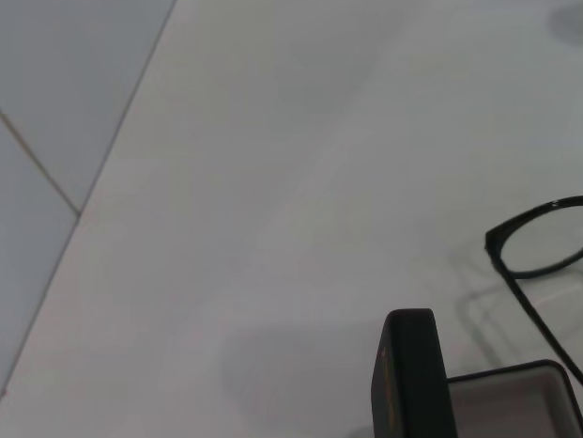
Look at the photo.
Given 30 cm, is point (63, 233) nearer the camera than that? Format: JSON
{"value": false}
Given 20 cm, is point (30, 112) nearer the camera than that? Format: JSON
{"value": false}
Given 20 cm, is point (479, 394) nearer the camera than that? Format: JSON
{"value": false}
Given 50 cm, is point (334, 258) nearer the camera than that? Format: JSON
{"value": true}
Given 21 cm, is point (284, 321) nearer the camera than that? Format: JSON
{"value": false}
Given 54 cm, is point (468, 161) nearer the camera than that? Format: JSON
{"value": true}
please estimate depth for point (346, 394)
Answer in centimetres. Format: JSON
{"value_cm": 29.5}
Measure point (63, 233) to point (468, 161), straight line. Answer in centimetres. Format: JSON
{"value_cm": 28.1}
